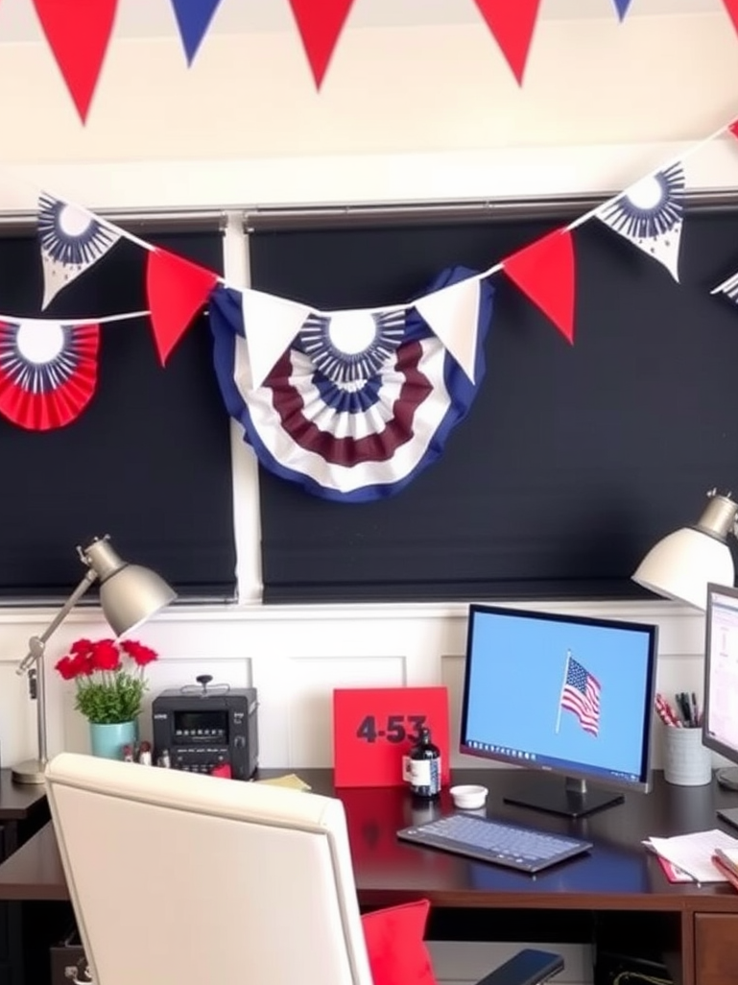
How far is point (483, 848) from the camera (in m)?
2.363
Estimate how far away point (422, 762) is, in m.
2.695
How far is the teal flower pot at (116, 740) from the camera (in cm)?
292.4
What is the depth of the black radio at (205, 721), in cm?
288.3
